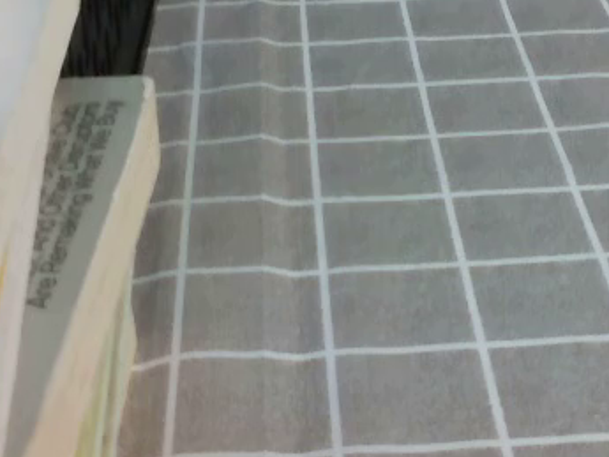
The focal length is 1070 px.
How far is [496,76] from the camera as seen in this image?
462 mm

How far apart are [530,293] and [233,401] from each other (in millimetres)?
107

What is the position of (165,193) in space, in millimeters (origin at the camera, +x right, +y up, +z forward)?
(-52, 13, 402)

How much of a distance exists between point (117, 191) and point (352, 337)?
12.5cm

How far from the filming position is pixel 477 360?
335mm

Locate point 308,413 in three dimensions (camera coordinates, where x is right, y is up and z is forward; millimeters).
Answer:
(1, -55, 319)

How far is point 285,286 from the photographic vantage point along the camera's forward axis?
362 millimetres

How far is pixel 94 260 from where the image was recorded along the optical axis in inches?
8.80

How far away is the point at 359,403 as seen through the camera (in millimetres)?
322

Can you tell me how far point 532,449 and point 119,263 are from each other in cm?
13.8

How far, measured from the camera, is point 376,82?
0.461 metres

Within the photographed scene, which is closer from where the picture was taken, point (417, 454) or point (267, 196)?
point (417, 454)

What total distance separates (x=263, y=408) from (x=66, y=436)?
0.123m

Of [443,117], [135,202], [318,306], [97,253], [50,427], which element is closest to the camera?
[50,427]

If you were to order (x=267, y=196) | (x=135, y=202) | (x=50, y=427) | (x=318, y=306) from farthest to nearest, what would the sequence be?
(x=267, y=196) > (x=318, y=306) > (x=135, y=202) > (x=50, y=427)

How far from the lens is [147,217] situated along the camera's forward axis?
1.278 ft

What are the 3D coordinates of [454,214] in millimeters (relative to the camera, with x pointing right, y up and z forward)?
(55, 5, 391)

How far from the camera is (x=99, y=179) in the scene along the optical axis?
24.2cm

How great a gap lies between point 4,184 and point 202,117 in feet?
0.818

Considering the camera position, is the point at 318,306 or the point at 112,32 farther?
the point at 112,32

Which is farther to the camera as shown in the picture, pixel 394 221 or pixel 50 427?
pixel 394 221

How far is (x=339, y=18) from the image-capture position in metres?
0.503

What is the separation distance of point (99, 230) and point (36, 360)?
3.8 centimetres
